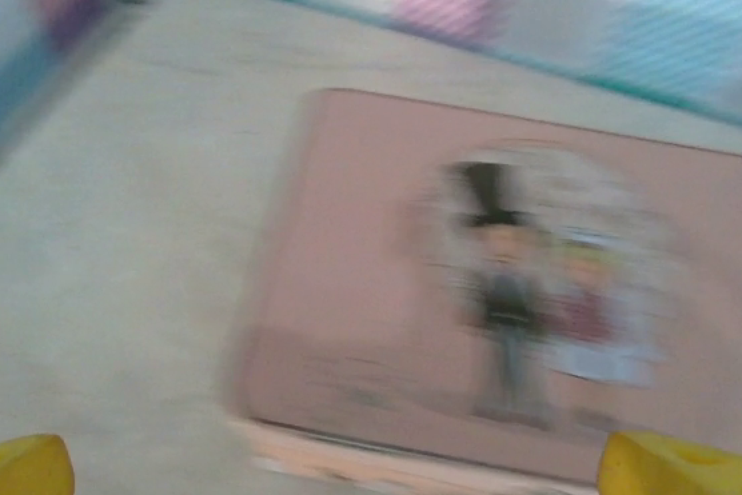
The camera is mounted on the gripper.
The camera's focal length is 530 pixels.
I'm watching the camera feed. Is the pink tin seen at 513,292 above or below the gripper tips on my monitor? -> above
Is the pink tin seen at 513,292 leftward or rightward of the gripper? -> right
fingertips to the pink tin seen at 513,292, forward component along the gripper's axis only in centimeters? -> 11.8
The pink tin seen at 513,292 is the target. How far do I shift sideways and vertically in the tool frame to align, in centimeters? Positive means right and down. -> [7.4, 3.1]
